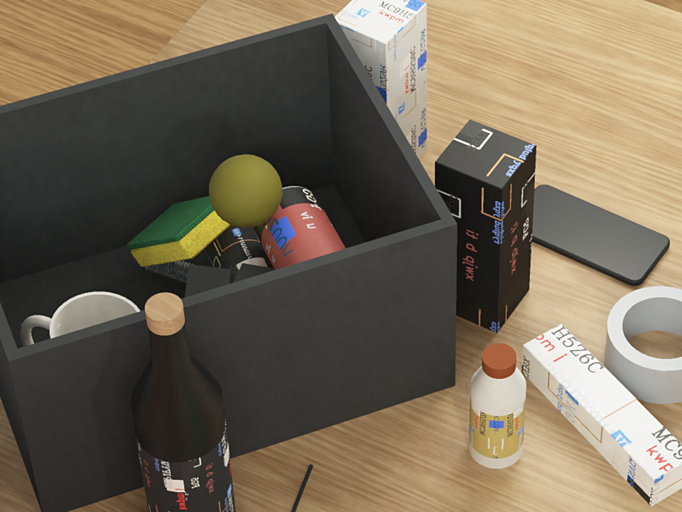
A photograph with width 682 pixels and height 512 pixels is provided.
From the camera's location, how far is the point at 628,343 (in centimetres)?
197.3

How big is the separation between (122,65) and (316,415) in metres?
1.685

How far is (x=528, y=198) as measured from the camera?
1.977m

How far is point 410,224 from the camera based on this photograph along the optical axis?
1.949 meters

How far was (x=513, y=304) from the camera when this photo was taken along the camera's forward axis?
2057 mm

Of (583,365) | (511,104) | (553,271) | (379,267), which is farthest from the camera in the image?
(511,104)

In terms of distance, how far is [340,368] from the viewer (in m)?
1.925

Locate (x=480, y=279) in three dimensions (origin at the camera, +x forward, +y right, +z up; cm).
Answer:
(200.7, 13.1, -2.2)

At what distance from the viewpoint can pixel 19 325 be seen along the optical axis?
81.54 inches

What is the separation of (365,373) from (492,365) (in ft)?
0.462

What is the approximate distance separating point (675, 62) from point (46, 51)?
5.040ft

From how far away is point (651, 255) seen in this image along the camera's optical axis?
2.100m

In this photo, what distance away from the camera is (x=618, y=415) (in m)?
1.926

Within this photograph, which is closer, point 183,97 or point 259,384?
point 259,384

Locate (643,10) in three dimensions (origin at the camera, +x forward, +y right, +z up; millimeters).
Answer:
(2360, 333, 271)

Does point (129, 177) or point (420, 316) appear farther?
point (129, 177)

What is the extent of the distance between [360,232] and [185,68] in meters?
0.263
